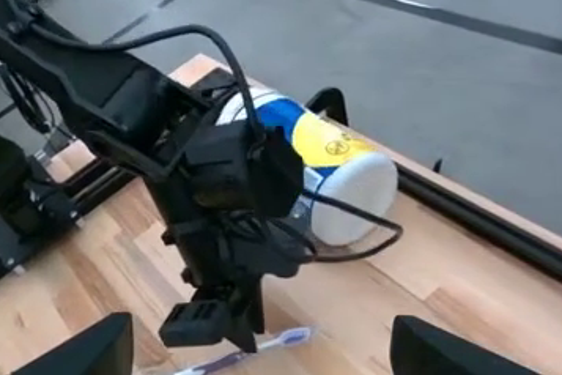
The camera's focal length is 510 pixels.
Please estimate the fingertips' distance from the brush @ (233,358). Use inches.
Answer:
17.0 inches
